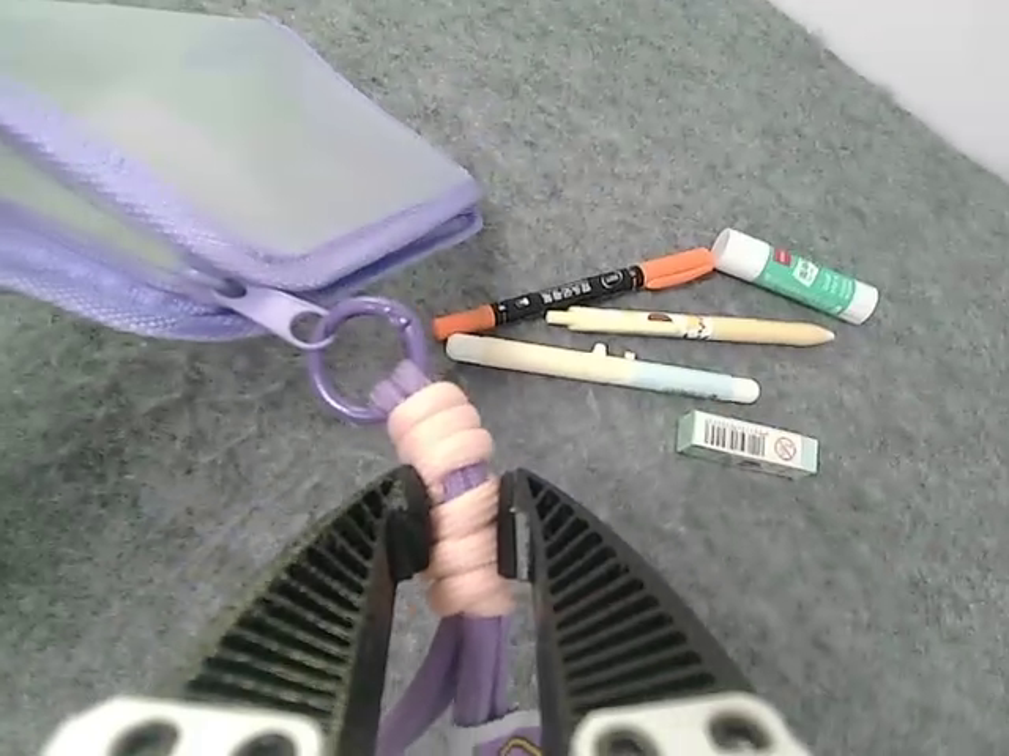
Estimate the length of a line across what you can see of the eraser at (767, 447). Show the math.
Actual span ≈ 6.1 cm
Endpoints: (676, 428), (817, 458)
Span in the image = √((817 - 676)² + (458 - 428)²) = 144 px
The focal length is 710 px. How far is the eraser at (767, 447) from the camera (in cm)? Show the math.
Distance from the camera = focal length · actual span / span in the image = 710 · 6.1 / 144 = 30.1 cm
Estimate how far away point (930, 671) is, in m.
0.30
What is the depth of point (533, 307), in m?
0.30
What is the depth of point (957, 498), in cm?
33.8
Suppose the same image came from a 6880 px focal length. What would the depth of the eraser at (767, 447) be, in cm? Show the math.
Distance from the camera = focal length · actual span / span in the image = 6880 · 6.1 / 144 = 291.4 cm
